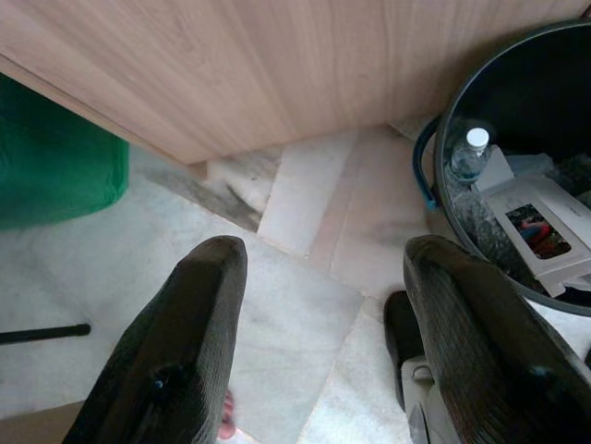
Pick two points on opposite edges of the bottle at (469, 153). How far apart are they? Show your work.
True size ≈ 5.4 cm
Edges: (457, 145), (486, 164)
Size in pixels = √((486 − 457)² + (164 − 145)²) = 35 px
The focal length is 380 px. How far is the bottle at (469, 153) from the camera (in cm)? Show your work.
Depth = focal length × true size / size in pixels = 380 × 5.4 / 35 = 58.6 cm
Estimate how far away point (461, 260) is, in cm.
7.7
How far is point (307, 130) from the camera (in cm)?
60.7
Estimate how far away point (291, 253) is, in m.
0.700
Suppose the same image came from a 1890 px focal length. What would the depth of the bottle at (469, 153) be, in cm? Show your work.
Depth = focal length × true size / size in pixels = 1890 × 5.4 / 35 = 291.6 cm
